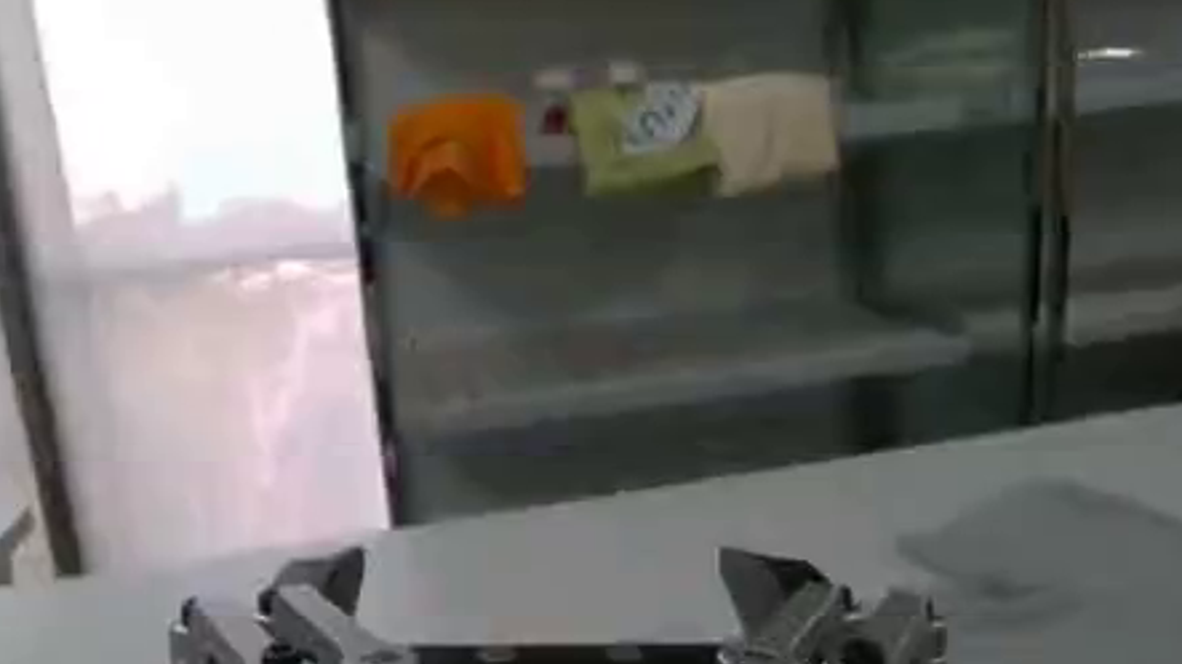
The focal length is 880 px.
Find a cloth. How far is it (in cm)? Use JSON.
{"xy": [769, 116], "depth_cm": 124.6}
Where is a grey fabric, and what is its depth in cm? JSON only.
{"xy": [1143, 636], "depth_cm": 48.1}
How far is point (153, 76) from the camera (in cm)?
166.7
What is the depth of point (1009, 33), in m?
1.23
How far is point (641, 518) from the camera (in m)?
0.68
